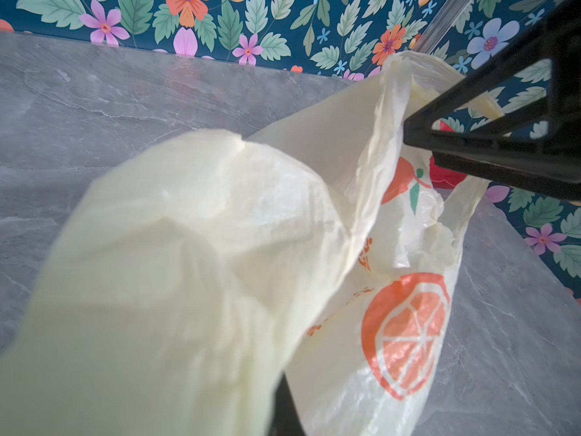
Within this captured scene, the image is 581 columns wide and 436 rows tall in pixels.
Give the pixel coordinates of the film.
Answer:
[194, 263]

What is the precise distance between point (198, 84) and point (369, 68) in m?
0.484

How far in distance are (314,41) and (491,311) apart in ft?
1.847

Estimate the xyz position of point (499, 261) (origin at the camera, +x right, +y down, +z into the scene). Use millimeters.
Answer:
(363, 71, 468)

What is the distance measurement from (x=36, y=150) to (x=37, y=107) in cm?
6.4

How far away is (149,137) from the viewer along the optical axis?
29.1 centimetres

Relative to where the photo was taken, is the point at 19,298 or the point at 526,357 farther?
the point at 526,357

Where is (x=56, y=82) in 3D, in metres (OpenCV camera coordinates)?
(-0.293, -0.158, 0.276)

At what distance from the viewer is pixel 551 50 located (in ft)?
0.368

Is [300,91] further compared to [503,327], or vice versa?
[300,91]

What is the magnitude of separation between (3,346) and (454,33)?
2.988 feet

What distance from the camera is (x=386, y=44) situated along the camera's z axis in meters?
0.636

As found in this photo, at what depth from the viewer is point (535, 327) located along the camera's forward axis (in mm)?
411

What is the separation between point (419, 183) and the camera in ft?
0.533

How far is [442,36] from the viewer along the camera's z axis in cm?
64.8

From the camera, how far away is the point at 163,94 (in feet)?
1.116

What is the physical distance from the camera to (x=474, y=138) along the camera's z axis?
4.97 inches

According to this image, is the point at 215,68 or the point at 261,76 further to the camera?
the point at 261,76
